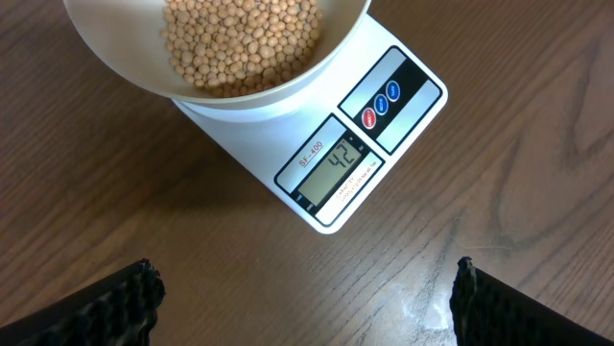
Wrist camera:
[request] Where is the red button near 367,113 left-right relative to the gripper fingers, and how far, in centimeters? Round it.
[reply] Right by 4 centimeters.
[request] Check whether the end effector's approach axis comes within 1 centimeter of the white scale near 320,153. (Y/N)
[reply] N.
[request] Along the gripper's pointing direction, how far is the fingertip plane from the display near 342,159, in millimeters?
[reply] 148 millimeters.
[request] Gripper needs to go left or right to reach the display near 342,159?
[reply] Right.
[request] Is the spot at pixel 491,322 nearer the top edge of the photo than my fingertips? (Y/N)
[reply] N.
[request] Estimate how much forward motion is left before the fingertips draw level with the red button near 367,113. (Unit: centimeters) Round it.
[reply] 17 centimeters.
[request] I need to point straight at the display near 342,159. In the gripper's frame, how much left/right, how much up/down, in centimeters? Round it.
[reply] Right by 2 centimeters / down by 2 centimeters.
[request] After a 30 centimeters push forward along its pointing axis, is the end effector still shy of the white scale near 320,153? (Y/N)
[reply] N.
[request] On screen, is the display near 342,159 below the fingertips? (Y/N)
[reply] N.
